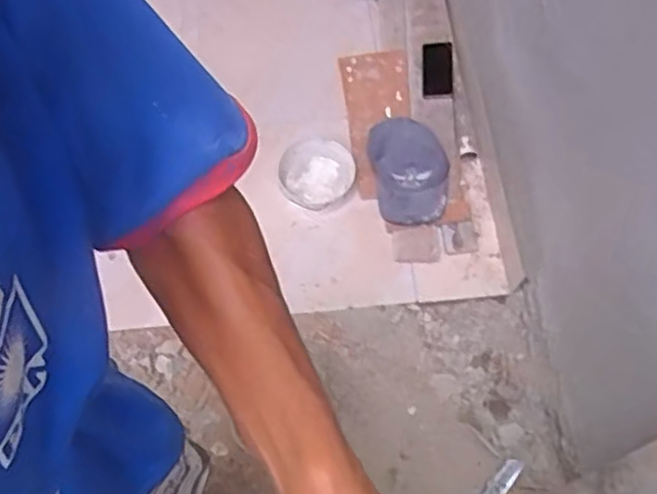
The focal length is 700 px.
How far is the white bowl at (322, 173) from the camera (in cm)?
165.1
